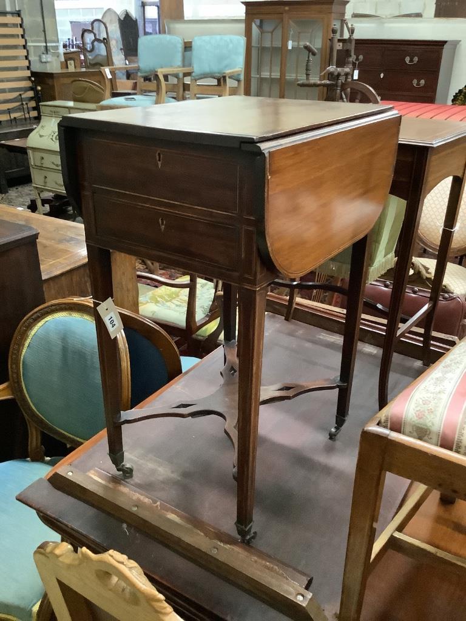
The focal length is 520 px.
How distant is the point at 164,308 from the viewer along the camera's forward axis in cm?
229

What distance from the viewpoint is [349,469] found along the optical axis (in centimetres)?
121

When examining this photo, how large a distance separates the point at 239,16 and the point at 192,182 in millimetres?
5968

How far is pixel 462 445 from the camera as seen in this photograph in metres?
0.74

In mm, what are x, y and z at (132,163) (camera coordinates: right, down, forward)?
(-158, -232, 825)

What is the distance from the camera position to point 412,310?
2084 mm

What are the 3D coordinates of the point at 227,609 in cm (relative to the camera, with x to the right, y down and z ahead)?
(-1, 52, 90)

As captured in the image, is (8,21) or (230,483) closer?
(230,483)

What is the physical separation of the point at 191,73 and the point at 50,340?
4.58 metres

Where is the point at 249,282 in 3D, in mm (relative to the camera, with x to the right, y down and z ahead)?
(24, -41, 772)

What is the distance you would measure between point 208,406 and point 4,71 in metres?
5.78

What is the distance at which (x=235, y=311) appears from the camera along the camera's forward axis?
1.55 metres

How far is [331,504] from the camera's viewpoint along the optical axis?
112cm

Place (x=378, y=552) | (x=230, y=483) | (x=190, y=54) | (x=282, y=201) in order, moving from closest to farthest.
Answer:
(x=282, y=201) < (x=378, y=552) < (x=230, y=483) < (x=190, y=54)

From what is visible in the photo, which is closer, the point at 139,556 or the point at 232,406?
the point at 139,556

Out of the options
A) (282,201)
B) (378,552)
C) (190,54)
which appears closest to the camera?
(282,201)

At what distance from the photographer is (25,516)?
1291 millimetres

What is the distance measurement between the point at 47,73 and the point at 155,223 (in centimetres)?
582

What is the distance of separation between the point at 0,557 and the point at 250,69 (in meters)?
4.97

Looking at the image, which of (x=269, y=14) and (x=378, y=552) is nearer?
(x=378, y=552)

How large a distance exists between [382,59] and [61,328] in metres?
3.86

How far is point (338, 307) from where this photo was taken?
2.47 m

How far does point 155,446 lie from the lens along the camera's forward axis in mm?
1268
